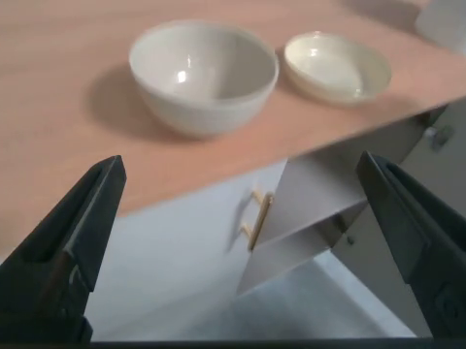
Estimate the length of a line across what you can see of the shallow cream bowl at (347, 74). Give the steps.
Actual span ~ 14.4 cm
Edge pixels: (284, 50), (385, 89)
Span in the image = sqrt((385 - 284)**2 + (89 - 50)**2) = 108 px
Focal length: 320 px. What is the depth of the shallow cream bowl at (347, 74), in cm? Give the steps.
Depth = focal length * actual span / span in the image = 320 * 14.4 / 108 = 42.7 cm
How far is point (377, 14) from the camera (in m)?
0.618
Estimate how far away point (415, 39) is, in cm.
58.1
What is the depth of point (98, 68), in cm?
38.3
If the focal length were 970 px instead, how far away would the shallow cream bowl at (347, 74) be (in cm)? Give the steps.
Depth = focal length * actual span / span in the image = 970 * 14.4 / 108 = 129.3 cm
